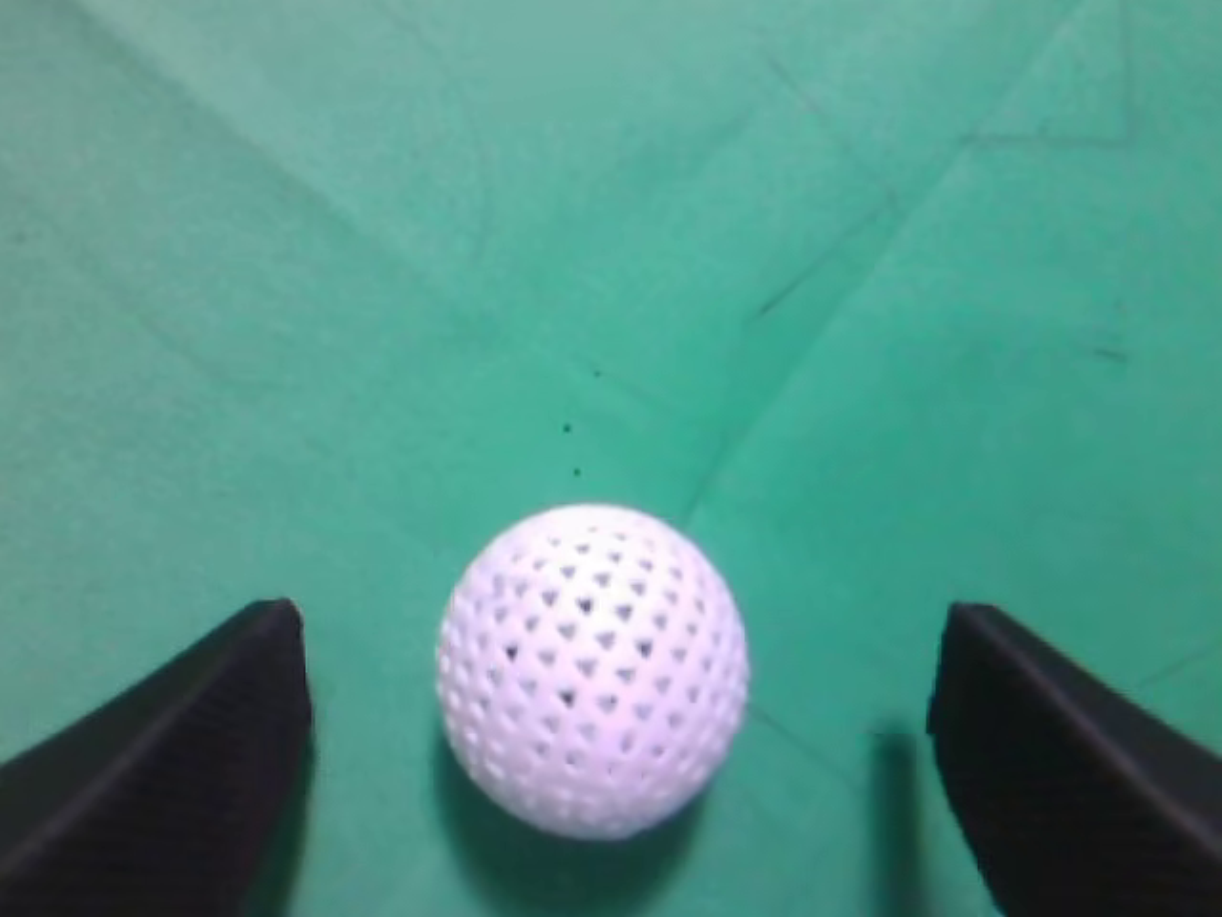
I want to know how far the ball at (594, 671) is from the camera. 0.107m
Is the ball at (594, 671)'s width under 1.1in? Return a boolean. False
